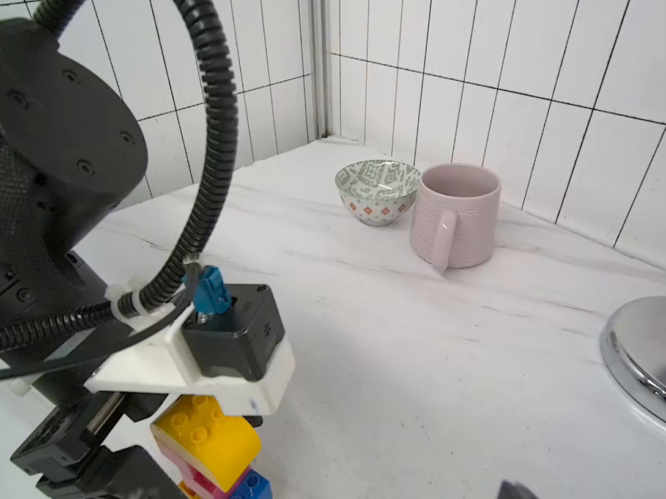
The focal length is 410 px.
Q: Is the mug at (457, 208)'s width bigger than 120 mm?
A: no
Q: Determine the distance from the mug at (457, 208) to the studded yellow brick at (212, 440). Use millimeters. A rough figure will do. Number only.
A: 332
